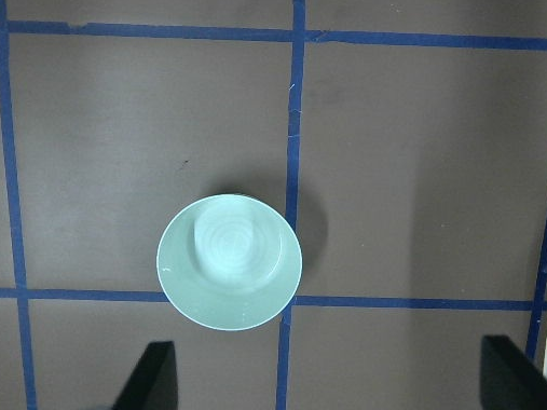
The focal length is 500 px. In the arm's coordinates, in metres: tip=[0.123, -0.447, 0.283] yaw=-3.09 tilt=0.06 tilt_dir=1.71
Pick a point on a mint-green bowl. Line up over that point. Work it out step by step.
Mint-green bowl: pixel (229, 259)
Spot straight below the gripper: (301, 184)
Error right in the image ≈ -0.066 m
Error up in the image ≈ -0.068 m
Image right, in the arm's axes = (cos(yaw), sin(yaw)) = (cos(-3.09), sin(-3.09)) = (-0.999, -0.052)
Image up, in the arm's axes = (-sin(yaw), cos(yaw)) = (0.052, -0.999)
Move = error right × image right + error up × image up = -0.066 × (-0.999, -0.052) + (-0.068) × (0.052, -0.999) = (0.062, 0.071) m
Target = tip + move = (0.123, -0.447) + (0.062, 0.071) = (0.185, -0.376) m
Length of the move = √(0.062² + 0.071²) = 0.094 m
Lined up already (within 0.02 m)? 0.094 ≥ 0.02, so no
